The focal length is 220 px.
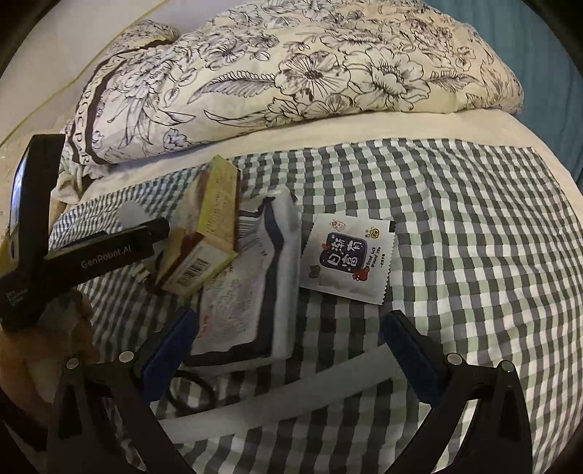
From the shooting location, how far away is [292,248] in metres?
0.118

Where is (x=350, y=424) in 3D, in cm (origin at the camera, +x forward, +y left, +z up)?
(9.4, -3.4, -10.2)

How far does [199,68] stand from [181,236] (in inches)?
11.81

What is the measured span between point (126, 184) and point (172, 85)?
224 mm

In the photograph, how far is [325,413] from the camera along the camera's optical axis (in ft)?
0.339

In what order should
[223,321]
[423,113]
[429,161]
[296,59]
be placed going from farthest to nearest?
[423,113], [296,59], [429,161], [223,321]

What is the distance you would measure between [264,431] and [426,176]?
235mm

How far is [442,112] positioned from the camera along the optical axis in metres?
0.259

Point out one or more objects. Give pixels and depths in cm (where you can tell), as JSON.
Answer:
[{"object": "white strip", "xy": [292, 394], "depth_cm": 11.2}, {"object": "black hair band", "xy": [193, 394]}, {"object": "medicine box", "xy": [208, 233], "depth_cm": 12.5}, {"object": "white printed sachet", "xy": [349, 255], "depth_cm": 15.4}]

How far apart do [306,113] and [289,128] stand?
0.033 metres

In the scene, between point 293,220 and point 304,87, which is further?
point 304,87

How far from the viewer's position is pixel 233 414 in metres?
0.108

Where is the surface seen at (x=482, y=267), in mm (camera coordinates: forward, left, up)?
(123, -144, -17)

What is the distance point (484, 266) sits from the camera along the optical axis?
0.122 metres

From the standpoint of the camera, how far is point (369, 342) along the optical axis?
123mm

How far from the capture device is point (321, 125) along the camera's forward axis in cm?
28.5

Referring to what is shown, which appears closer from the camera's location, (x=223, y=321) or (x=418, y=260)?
(x=223, y=321)

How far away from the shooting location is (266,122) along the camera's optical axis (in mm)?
293
